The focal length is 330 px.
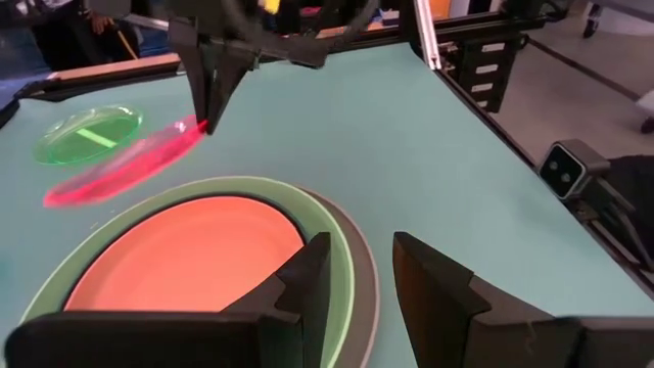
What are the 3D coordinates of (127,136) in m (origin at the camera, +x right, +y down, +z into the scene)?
(-0.308, -0.077, 0.498)

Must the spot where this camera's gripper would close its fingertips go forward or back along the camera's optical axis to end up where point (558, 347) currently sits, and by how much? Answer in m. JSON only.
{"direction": "back", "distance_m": 0.071}

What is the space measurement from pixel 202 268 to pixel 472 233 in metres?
0.25

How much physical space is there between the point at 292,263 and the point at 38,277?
1.254 feet

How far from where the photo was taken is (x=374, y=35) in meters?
0.67

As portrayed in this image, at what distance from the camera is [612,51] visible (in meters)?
2.27

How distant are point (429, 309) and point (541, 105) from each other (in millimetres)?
2245

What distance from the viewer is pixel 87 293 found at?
0.27m

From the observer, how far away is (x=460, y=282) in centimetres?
7.0

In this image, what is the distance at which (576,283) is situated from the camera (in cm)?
27.2

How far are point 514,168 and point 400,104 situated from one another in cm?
18.8

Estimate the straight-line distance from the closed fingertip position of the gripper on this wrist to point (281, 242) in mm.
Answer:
192

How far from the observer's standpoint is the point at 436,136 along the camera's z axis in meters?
0.43

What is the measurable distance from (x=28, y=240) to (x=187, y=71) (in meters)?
0.28

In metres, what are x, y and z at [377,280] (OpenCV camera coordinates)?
(0.040, 0.079, 0.281)

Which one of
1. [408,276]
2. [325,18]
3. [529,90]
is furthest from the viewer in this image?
[529,90]

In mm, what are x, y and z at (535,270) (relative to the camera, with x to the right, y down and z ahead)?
(178, 72, 284)

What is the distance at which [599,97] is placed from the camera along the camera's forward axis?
1909mm

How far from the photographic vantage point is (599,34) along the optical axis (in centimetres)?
248.7

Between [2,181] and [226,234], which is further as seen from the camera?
[2,181]

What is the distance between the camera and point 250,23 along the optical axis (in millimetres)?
217

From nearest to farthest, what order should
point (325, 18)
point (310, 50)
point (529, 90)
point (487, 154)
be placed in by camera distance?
point (310, 50)
point (487, 154)
point (325, 18)
point (529, 90)

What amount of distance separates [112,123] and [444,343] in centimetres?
60.9

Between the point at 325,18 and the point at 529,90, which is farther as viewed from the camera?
the point at 529,90

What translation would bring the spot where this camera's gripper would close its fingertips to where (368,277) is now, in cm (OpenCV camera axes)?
(2.3, 5.8, 17.4)

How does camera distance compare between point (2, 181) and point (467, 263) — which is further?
point (2, 181)

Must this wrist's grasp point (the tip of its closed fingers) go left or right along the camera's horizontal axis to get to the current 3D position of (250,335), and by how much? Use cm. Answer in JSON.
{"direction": "left", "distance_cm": 1.9}
